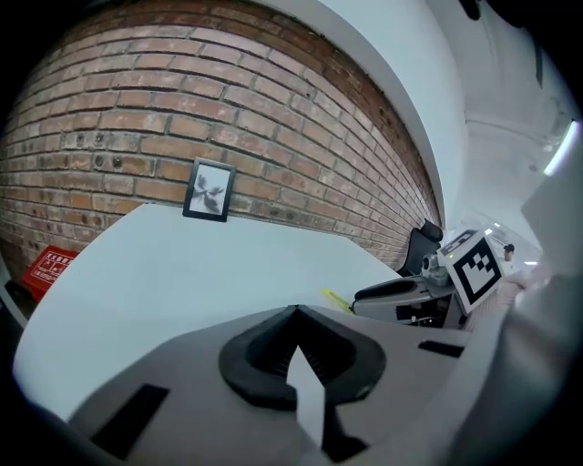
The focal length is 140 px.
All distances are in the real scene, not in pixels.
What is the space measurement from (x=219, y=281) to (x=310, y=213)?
407mm

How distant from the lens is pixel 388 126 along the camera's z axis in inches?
18.65

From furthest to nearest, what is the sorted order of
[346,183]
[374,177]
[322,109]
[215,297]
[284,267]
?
1. [374,177]
2. [346,183]
3. [322,109]
4. [284,267]
5. [215,297]

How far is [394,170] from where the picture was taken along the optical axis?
625 millimetres

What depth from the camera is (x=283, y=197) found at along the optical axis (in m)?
0.443

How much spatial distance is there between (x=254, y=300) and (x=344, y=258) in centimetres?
32.6

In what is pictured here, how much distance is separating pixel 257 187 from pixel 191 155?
20.1cm

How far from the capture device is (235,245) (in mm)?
273

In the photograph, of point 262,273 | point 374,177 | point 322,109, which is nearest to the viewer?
point 262,273

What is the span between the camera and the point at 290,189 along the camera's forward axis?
0.439 meters

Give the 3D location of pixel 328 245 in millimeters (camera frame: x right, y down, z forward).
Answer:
(126, 38, 476)

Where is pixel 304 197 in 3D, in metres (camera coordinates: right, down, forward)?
(0.043, -0.133, 0.475)

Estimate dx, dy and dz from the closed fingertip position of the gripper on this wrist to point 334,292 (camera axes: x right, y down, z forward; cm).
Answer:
(7.4, 6.0, 14.0)

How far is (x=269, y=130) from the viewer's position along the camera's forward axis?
0.329 metres

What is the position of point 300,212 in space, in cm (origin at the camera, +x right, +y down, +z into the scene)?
(2.7, -8.0, 49.5)

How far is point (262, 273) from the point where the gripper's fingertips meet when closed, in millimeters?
136

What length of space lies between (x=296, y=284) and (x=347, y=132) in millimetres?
541

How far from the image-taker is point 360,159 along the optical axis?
49.9cm

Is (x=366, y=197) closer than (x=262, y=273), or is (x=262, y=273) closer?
(x=262, y=273)

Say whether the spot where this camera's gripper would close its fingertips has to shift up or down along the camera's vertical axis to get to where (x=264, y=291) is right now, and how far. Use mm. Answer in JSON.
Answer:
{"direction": "down", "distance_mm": 33}

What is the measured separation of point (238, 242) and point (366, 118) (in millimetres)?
658

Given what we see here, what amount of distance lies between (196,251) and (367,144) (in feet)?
2.266

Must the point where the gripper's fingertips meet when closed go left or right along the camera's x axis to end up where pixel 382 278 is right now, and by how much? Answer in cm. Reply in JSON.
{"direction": "right", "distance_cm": 26.8}

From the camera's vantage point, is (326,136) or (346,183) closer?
(326,136)

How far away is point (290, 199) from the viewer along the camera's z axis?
1.497 ft

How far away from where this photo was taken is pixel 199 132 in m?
0.260

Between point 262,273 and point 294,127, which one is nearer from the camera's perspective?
point 262,273
